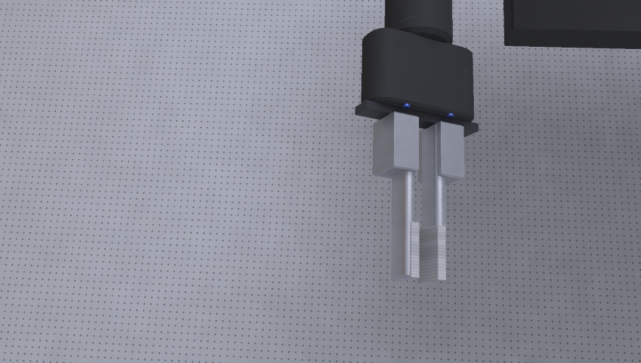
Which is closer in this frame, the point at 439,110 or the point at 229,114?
the point at 439,110

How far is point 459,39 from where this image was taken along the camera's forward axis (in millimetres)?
1234

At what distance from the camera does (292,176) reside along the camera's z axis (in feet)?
3.876

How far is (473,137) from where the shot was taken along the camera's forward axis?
1187 mm

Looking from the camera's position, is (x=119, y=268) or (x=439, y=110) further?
(x=119, y=268)

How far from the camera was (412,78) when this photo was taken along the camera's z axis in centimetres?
44.5

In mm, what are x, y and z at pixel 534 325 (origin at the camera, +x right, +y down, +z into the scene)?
(339, 228, 1102)

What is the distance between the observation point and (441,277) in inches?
16.87

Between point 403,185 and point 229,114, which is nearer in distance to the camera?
point 403,185

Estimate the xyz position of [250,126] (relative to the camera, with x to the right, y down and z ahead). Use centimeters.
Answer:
(-12.1, -9.5, 120.8)

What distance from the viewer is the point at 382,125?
1.470 feet

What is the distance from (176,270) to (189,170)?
0.171 m

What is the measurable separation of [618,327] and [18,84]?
3.597 ft

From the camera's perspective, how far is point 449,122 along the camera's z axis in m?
0.462

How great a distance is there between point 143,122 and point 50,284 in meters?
0.312

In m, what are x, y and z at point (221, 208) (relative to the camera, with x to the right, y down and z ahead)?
(-0.167, 0.045, 1.172)

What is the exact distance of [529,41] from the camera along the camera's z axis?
0.580 metres

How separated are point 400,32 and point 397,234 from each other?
0.424 ft

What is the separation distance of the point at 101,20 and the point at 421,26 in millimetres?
963

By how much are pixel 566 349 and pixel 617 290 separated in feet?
0.419

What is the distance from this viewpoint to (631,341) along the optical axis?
109.0cm
